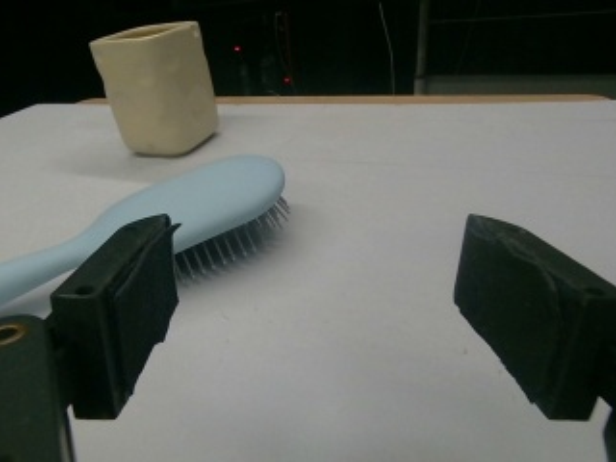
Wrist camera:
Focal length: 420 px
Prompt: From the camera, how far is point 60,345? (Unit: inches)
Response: Roughly 2.6 in.

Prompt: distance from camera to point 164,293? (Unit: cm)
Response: 8.9 cm from the camera.

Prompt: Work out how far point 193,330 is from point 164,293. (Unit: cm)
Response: I get 11.8 cm.

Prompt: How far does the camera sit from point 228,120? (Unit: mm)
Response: Looks like 467 mm.

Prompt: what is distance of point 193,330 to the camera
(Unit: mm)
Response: Point 193,330 sits about 200 mm away.

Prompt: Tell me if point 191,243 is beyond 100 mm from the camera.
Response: Yes

